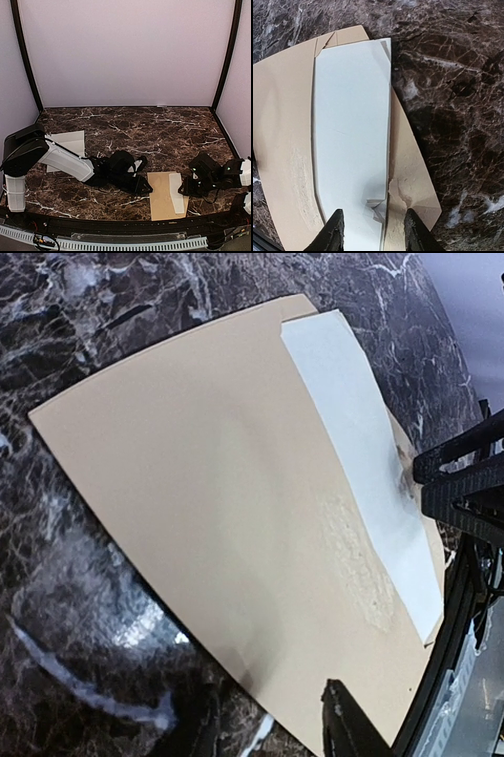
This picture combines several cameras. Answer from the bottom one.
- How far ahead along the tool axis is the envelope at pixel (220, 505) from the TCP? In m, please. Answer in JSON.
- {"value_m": 0.032}
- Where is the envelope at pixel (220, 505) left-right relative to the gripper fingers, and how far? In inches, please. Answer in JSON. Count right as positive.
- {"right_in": -0.6}
